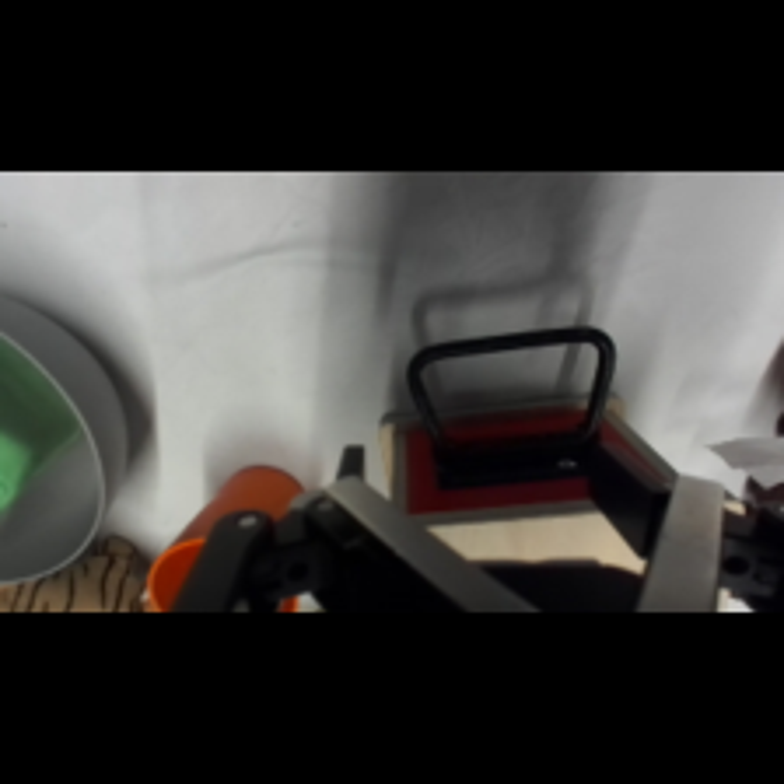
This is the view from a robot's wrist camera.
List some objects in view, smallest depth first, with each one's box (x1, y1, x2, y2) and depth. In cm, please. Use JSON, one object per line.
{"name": "white paper piece", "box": [710, 438, 784, 469], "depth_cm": 22.9}
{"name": "green object", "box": [0, 340, 80, 514], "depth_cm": 23.2}
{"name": "orange cup", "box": [147, 469, 304, 612], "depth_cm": 26.6}
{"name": "gray bowl", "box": [0, 298, 126, 584], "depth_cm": 27.9}

